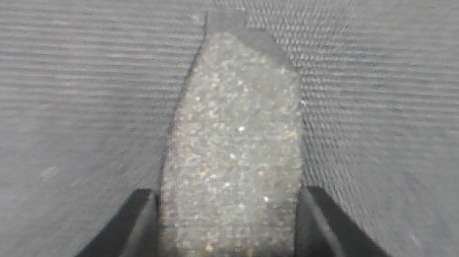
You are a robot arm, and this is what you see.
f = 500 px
Along the gripper's pointing direction, the conveyor near (39, 78) lies ahead of the fingertips by 57mm.
To center the conveyor near (39, 78) on the tool axis, the gripper moves 62mm to the left and 16mm up.
